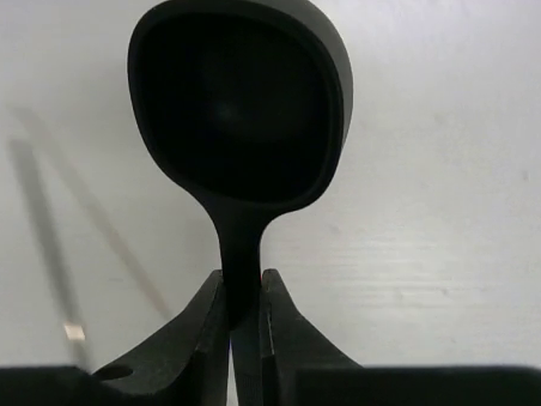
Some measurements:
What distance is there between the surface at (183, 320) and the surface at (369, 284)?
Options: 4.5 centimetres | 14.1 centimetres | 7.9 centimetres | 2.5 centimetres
14.1 centimetres

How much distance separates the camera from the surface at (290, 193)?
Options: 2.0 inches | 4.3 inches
4.3 inches

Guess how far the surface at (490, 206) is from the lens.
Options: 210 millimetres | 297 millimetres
210 millimetres

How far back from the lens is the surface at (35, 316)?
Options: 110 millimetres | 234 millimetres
234 millimetres

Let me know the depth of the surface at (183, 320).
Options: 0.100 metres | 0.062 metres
0.100 metres

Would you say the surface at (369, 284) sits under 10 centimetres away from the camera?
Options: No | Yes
No

